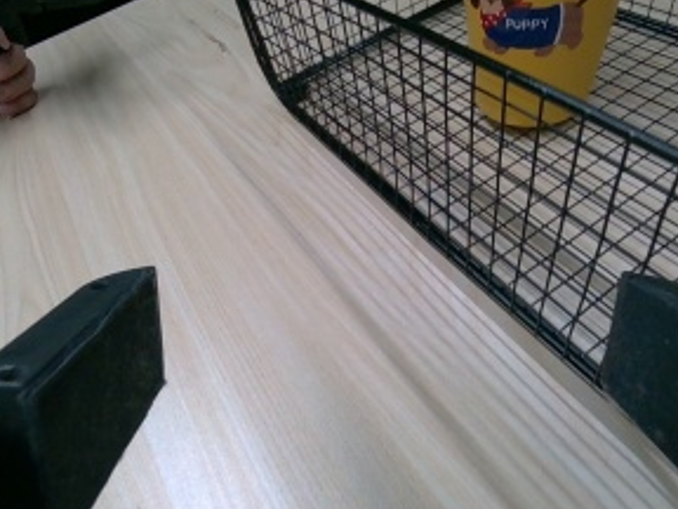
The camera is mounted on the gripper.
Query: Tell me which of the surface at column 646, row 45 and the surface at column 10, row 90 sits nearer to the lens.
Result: The surface at column 646, row 45.
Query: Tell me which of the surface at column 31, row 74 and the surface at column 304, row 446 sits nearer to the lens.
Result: The surface at column 304, row 446.
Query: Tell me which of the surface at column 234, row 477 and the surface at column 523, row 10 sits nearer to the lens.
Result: The surface at column 234, row 477.
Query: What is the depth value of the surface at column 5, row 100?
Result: About 39.7 cm.
